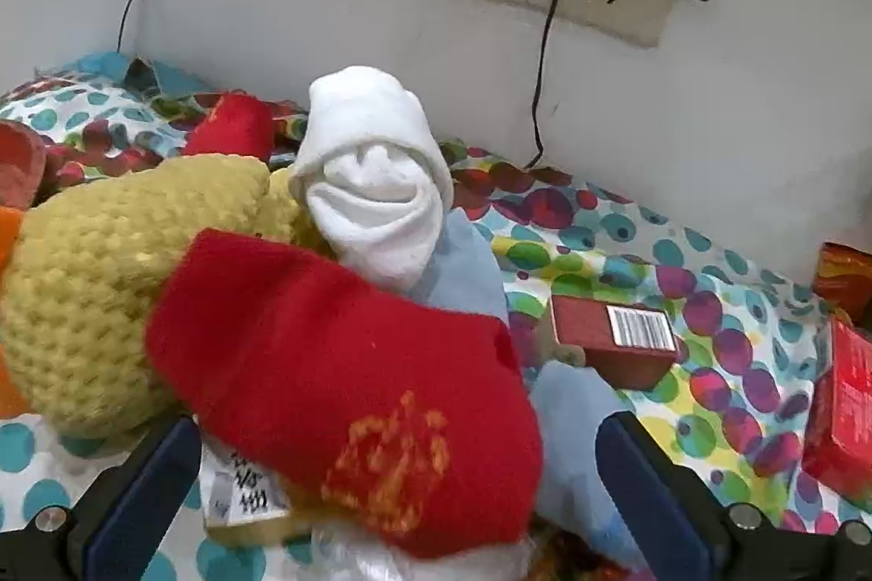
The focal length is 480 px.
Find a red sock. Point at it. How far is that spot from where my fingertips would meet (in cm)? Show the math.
Where the fingertips would meet: at (404, 410), depth ~ 12.9 cm
Red sock: at (394, 408), depth ~ 9.6 cm
Ahead = object depth - fingertip depth = 9.6 - 12.9 = -3.3 cm
Right of the fingertips ~ -0.2 cm
Down from the fingertips ~ -1.0 cm
Distance = sqrt(ahead**2 + right**2 + down**2) = sqrt((-3.3)**2 + (-0.2)**2 + (-1.0)**2) = 3.5 cm
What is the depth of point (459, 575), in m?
0.110
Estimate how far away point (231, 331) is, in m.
0.101
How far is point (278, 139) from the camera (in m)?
0.303
